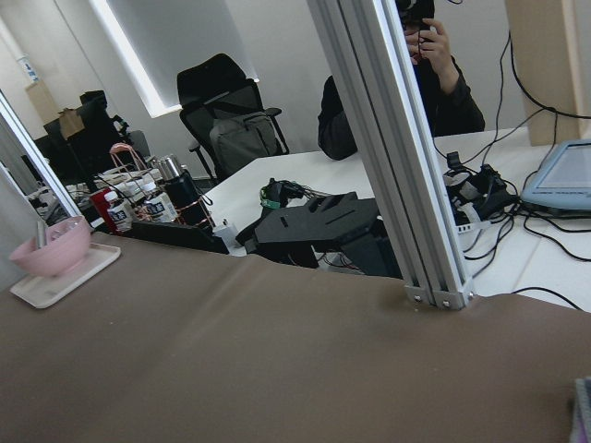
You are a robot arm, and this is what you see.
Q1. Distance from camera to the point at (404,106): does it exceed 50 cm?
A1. No

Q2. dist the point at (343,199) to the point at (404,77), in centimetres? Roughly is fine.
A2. 41 cm

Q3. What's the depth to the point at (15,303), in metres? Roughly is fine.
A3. 1.05 m

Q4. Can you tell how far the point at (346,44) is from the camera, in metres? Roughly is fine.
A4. 0.36 m

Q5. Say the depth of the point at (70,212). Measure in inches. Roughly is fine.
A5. 51 in

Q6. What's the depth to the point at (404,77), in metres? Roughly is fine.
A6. 0.36 m

